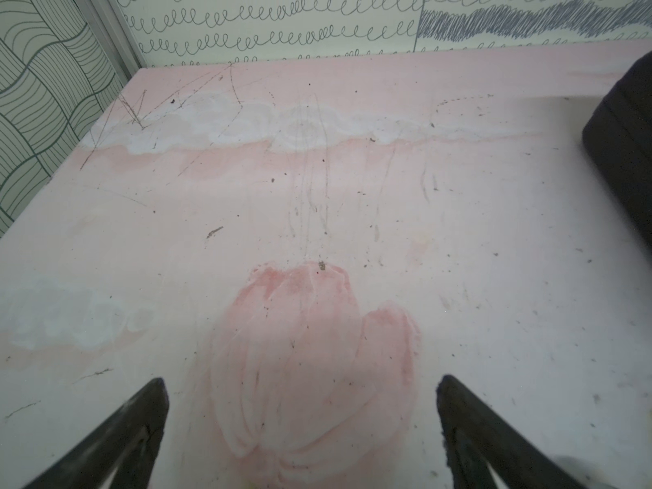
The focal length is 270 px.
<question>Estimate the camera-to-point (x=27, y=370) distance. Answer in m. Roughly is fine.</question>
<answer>0.14</answer>
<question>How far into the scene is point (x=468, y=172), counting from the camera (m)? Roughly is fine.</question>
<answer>0.22</answer>
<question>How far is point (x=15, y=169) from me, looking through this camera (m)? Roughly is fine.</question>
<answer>0.24</answer>
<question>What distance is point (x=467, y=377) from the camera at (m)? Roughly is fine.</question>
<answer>0.14</answer>
